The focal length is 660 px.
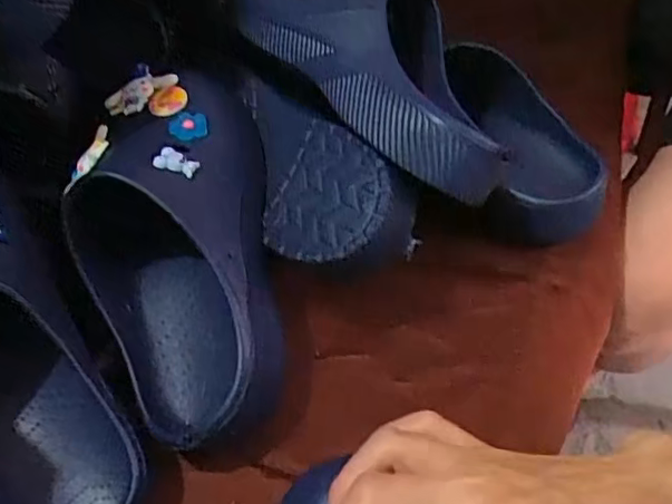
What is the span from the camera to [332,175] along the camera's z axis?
0.420m

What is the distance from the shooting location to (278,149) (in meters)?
0.461

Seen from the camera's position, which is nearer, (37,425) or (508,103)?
(37,425)

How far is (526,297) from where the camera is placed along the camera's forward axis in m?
0.465

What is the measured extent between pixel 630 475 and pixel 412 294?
22.7cm

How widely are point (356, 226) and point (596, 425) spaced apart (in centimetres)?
89.2

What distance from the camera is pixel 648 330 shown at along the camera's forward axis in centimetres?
60.7

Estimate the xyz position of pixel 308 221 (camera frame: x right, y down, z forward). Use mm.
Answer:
(-18, -19, 419)

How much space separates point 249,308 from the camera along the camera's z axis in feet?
1.266

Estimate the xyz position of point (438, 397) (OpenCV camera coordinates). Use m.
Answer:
(0.067, 0.095, 0.434)

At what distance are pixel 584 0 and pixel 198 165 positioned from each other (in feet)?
2.622

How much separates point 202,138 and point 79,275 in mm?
118

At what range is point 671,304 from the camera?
0.608 metres

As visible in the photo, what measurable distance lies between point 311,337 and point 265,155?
0.131 m

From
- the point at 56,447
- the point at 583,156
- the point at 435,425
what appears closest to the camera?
the point at 435,425

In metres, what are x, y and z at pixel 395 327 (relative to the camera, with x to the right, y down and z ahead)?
(0.041, 0.053, 0.463)

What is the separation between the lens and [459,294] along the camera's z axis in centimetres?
47.3

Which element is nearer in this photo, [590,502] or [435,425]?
[590,502]

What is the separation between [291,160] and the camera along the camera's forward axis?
450 mm

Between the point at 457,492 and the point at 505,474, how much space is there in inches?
0.87

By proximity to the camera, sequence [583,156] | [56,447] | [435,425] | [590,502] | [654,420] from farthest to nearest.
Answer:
[654,420] > [583,156] > [56,447] > [435,425] > [590,502]

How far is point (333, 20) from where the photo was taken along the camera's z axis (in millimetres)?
433

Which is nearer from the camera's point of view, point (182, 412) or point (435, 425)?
point (435, 425)
